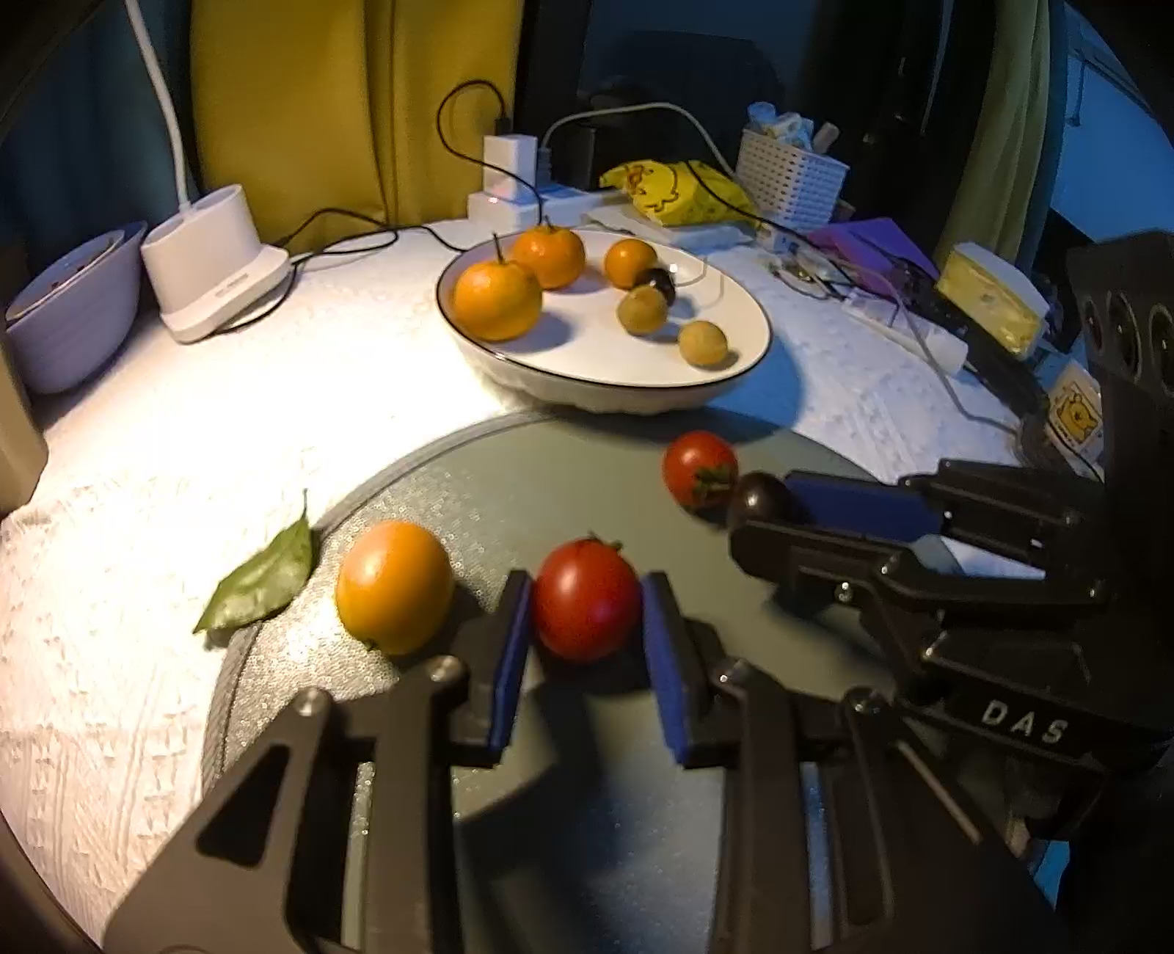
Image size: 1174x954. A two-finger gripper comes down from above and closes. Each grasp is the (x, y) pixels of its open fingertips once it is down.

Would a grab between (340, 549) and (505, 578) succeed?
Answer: Yes

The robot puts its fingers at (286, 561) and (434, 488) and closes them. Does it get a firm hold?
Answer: No

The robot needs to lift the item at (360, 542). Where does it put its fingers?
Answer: [[320, 649], [486, 563]]

